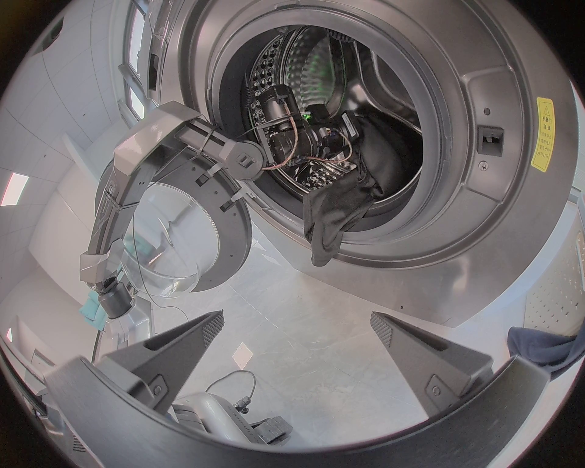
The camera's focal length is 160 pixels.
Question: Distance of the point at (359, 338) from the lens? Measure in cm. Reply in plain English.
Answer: The camera sees the point at (359, 338) at a depth of 38.6 cm.

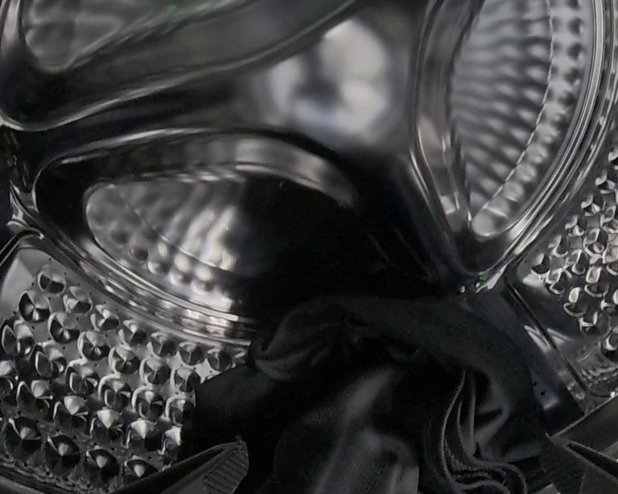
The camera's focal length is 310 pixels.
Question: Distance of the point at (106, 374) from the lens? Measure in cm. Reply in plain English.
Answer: The camera sees the point at (106, 374) at a depth of 21.4 cm.

